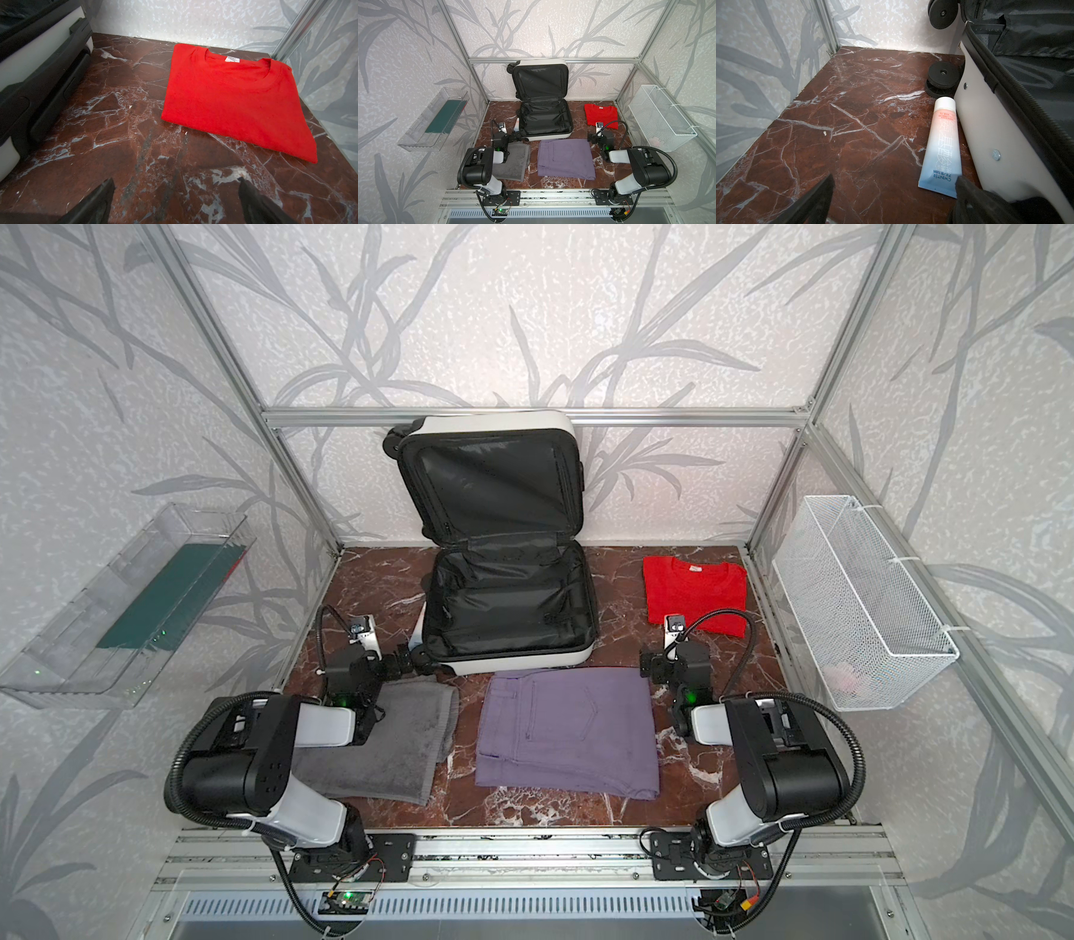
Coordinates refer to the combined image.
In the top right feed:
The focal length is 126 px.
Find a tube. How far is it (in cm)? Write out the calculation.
Position in the image: (942, 143)
Opposite edges: (937, 192), (955, 104)
Size in the image = √((955 − 937)² + (192 − 104)²) = 90 px
True size ≈ 11.8 cm
Distance from the camera = focal length × true size ÷ size in the image = 126 × 11.8 ÷ 90 = 16.5 cm
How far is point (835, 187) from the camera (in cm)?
15.5
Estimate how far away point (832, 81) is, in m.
0.286
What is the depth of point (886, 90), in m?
0.268
